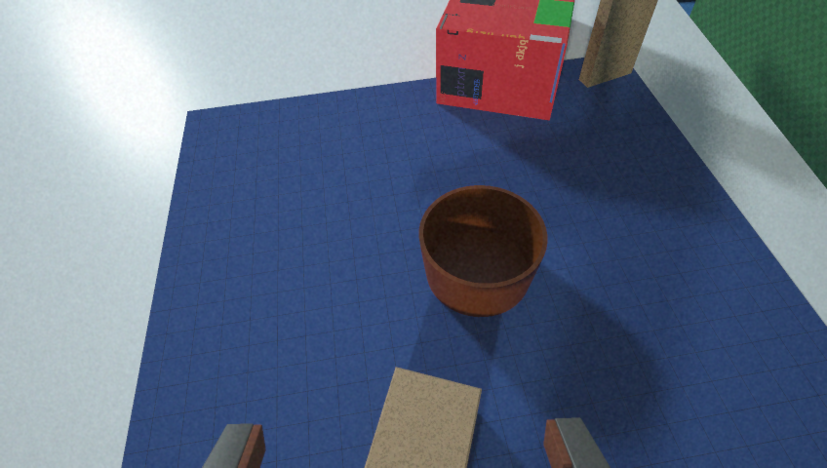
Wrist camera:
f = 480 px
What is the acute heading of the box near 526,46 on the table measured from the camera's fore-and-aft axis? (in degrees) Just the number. 19
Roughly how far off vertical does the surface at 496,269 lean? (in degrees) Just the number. 90
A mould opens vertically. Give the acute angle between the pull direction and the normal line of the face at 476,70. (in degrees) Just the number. 90
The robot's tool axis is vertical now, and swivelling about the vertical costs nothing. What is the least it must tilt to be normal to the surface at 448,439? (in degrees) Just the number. 0
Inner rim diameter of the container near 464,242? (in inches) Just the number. 2.6
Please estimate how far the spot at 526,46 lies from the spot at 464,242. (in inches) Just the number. 5.7
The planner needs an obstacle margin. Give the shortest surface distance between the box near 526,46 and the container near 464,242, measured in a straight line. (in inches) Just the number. 4.5
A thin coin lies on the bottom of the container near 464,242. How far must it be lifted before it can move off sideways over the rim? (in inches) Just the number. 1.4
